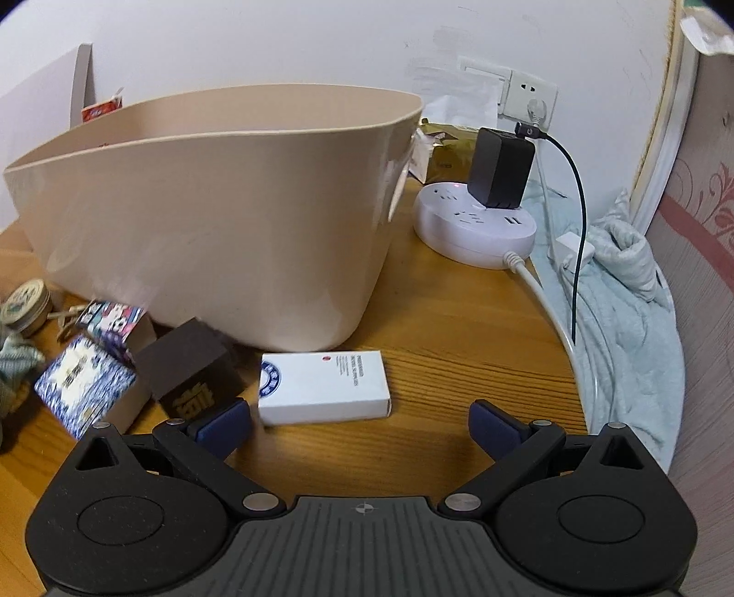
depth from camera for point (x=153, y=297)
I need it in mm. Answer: 156 mm.
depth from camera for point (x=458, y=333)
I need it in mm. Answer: 206 mm.
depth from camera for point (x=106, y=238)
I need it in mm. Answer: 129 mm.
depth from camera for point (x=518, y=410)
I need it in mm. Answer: 167 mm.
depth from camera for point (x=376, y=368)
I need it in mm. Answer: 162 mm.
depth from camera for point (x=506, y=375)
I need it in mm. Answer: 185 mm.
